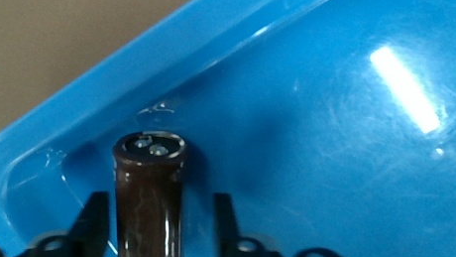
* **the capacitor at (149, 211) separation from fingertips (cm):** 2.8
